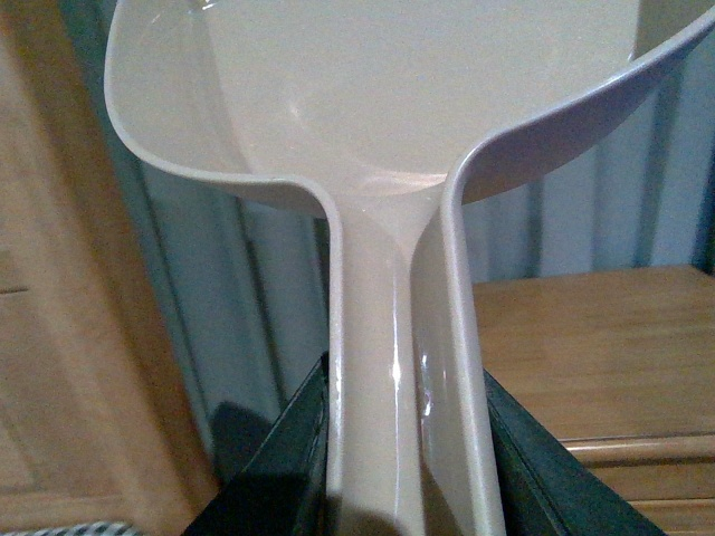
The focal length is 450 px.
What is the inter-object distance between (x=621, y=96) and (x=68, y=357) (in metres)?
0.427

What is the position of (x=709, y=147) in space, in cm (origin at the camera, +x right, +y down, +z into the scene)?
(55.5, -19.8, 69.5)

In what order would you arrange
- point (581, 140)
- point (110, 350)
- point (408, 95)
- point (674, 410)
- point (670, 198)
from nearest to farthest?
point (581, 140)
point (408, 95)
point (110, 350)
point (674, 410)
point (670, 198)

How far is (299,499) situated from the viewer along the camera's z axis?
0.060 m

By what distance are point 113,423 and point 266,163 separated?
0.328 metres

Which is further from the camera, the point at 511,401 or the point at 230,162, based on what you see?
the point at 230,162

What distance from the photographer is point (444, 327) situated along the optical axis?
81 mm

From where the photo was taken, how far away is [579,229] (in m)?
0.765

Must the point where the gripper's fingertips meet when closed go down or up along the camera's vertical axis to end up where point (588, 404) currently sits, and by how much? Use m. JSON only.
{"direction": "down", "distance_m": 0.126}

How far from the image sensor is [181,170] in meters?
0.115

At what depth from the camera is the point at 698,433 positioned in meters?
0.438

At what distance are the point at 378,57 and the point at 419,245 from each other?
122 mm

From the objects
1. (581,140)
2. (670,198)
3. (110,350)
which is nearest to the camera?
(581,140)

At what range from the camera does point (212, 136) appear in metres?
0.194

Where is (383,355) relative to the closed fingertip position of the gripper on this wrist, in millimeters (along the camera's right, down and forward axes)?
(-4, -5, -11)

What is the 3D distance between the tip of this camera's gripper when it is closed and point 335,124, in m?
0.122

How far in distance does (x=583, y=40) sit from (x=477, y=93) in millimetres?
40

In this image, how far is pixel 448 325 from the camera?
0.079 m

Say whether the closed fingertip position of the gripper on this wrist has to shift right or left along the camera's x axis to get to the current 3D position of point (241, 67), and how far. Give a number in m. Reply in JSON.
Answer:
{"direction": "left", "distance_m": 0.063}

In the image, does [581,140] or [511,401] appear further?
[581,140]

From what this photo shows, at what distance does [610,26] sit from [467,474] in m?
0.165

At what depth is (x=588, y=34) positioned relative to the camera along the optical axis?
159 millimetres

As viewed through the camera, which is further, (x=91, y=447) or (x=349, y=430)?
(x=91, y=447)

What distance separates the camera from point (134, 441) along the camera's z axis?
0.401m

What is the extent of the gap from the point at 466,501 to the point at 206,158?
6.40 inches

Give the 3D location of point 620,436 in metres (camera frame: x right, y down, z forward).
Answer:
(0.269, 0.165, 0.450)

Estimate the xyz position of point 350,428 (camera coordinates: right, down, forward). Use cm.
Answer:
(-0.1, 2.7, 7.8)
